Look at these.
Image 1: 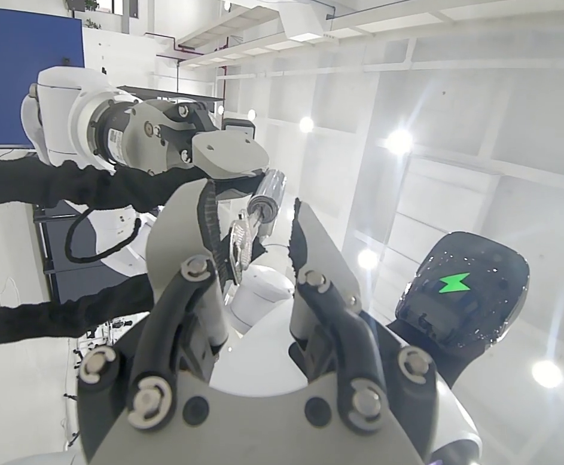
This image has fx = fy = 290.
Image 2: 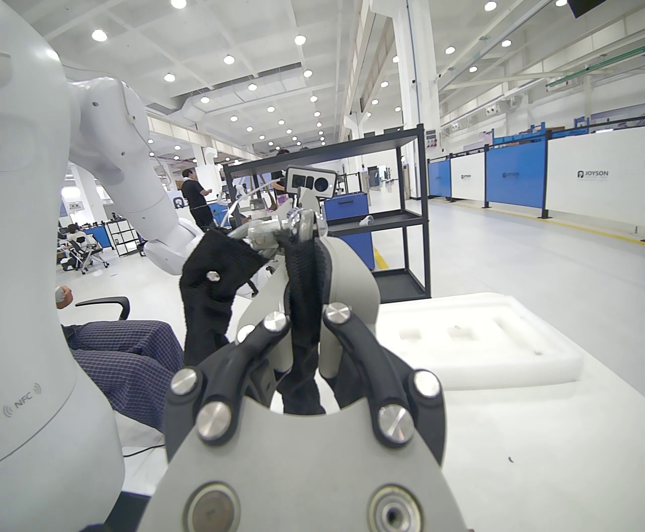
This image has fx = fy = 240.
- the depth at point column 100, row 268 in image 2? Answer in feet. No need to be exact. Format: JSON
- {"estimate_ft": 14}
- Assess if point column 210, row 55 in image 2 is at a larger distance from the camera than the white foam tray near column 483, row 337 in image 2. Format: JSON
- {"estimate": true}
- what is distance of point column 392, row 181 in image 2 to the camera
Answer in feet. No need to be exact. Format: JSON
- {"estimate_ft": 16}
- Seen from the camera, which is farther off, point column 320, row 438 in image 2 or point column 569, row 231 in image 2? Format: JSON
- {"estimate": "point column 569, row 231 in image 2"}
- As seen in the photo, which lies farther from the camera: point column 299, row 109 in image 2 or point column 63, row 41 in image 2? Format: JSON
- {"estimate": "point column 299, row 109 in image 2"}
